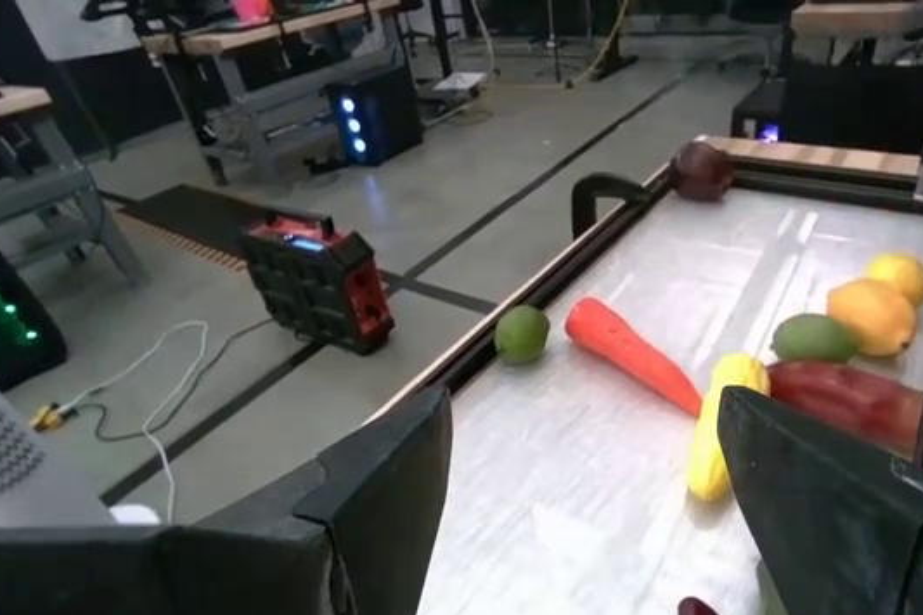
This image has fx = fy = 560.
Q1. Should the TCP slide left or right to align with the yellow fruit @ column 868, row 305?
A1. right

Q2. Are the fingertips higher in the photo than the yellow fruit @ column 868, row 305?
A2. no

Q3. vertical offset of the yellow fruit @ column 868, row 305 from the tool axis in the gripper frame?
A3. 8.5 cm down

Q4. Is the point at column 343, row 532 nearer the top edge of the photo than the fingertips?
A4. no

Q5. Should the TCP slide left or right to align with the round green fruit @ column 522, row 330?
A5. left

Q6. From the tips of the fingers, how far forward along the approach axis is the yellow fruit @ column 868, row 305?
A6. 31.9 cm

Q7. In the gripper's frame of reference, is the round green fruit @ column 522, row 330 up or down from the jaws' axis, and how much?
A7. 11.9 cm down

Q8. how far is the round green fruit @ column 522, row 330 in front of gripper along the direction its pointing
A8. 35.1 cm

